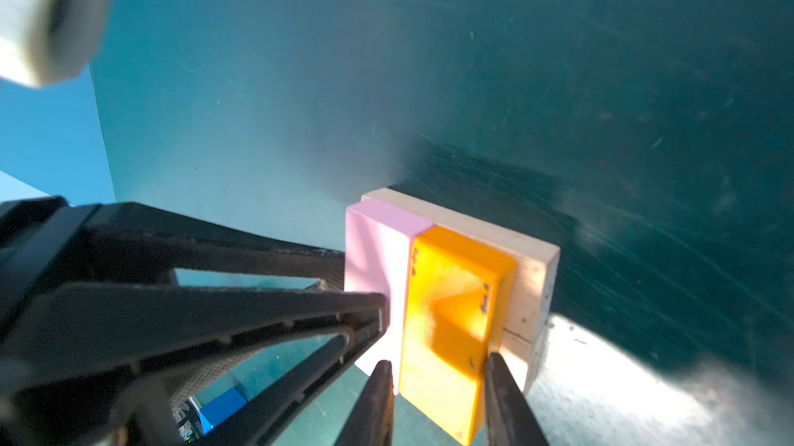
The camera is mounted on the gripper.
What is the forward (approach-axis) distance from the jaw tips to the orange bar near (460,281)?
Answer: 0.6cm.
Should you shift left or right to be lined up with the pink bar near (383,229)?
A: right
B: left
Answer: B
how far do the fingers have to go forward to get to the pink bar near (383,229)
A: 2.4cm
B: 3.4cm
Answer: A
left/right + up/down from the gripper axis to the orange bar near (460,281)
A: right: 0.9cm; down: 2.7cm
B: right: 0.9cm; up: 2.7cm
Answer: B
